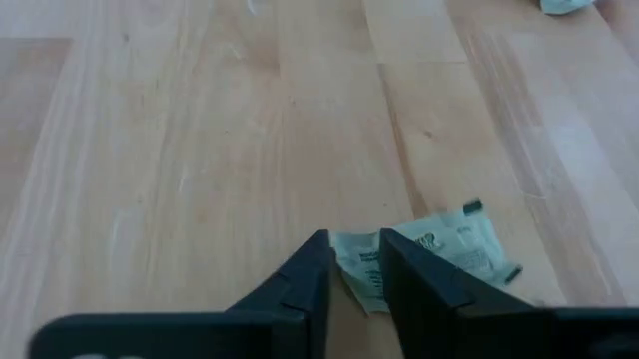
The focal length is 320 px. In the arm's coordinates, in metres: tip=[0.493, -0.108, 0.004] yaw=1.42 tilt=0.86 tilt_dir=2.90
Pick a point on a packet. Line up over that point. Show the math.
Packet: at (360, 271)
Where the gripper would land: (350, 242)
Gap right in the picture ≈ 0.004 m
Gap up in the picture ≈ -0.011 m
Picture right, in the arm's axes = (cos(yaw), sin(yaw)) = (cos(1.42), sin(1.42)) = (0.150, 0.989)
Picture up, in the arm's axes = (-sin(yaw), cos(yaw)) = (-0.989, 0.150)
Move = gap right · picture right + gap up · picture up = 0.004 · (0.150, 0.989) + (-0.011) · (-0.989, 0.150) = (0.011, 0.002) m
Target = tip + move = (0.493, -0.108) + (0.011, 0.002) = (0.504, -0.106) m
Length of the move = √(0.011² + 0.002²) = 0.011 m
Already lined up (within 0.02 m)? 0.011 < 0.02, so yes
